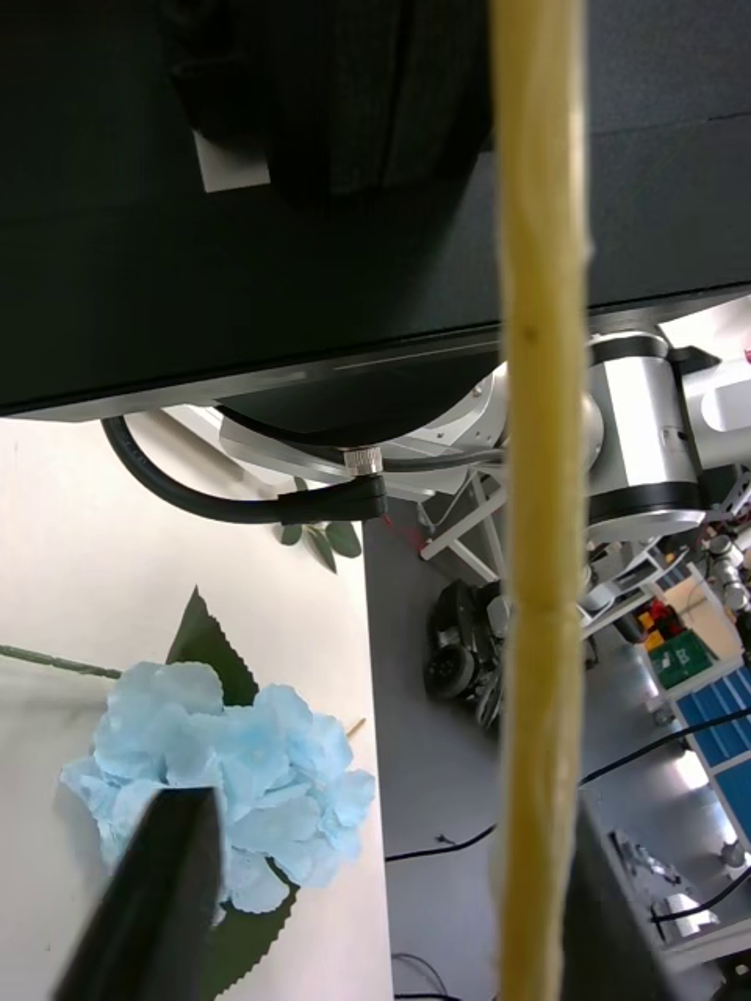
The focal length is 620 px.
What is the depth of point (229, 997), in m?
0.322
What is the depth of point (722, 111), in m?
0.070
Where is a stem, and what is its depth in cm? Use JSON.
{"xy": [24, 654], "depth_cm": 33.5}
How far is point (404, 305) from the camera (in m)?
0.069
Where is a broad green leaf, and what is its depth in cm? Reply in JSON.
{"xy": [343, 537], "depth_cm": 73.7}
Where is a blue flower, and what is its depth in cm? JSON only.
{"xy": [280, 779], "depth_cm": 31.3}
